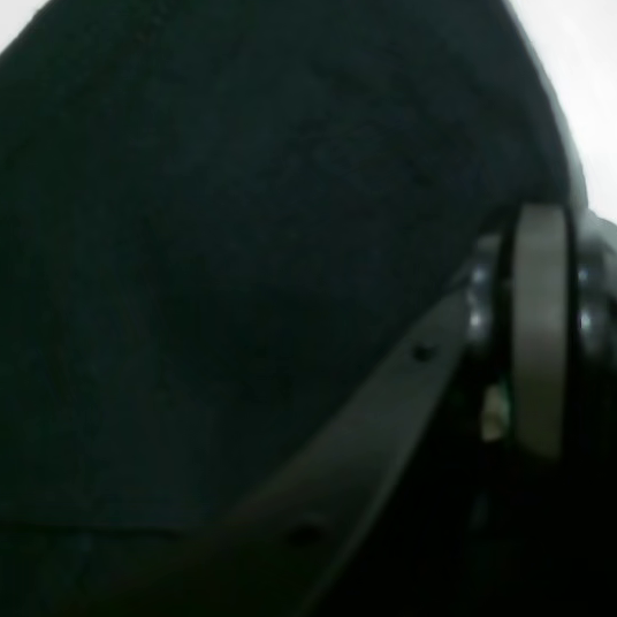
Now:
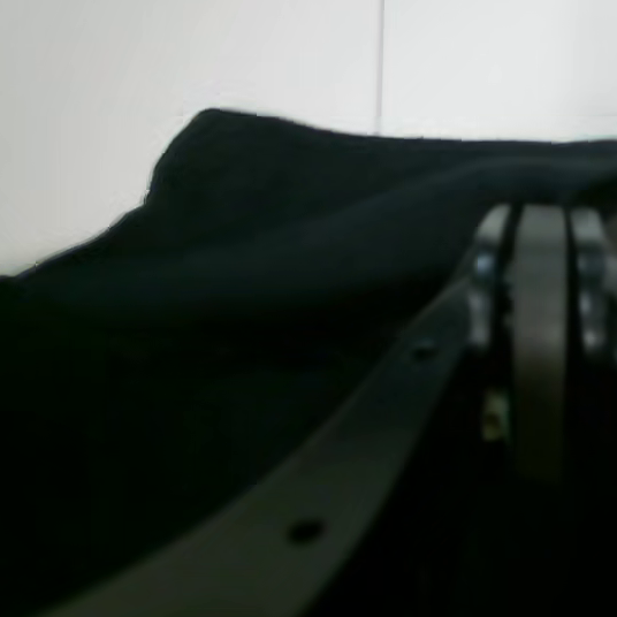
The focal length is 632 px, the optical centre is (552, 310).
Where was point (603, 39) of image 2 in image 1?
[588, 125]
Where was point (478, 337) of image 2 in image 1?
on the gripper
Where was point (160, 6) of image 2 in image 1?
out of view
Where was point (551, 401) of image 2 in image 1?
on the gripper
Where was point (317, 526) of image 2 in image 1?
on the gripper
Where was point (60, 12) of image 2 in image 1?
out of view
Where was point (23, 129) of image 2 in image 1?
out of view
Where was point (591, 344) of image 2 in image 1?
on the gripper
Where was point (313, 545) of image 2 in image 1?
on the gripper
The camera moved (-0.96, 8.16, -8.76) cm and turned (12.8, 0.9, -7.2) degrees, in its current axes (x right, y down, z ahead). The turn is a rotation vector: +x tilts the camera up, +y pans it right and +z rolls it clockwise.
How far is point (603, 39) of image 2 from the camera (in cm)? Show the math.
Same point in image 1: (588, 125)
Lens distortion: small
With the camera's turn undone = (588, 125) rotated by (-12.8, -0.9, 7.2) degrees = (590, 276)
Parallax in y = 276 - 39 = 237 px
Pixels from centre = 276 - 310 = -34 px
Depth = (focal length * move down - pixels from centre * move ahead) / parallax = (632 * 8.16 - (-34) * (-8.76)) / 237 = (5157.12 - 297.84) / 237 = 4859.28 / 237 = 20.5 cm
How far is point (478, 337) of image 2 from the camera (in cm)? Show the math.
Same point in image 1: it moves with the camera, so can't triangulate
Depth ≈ 9.2 cm
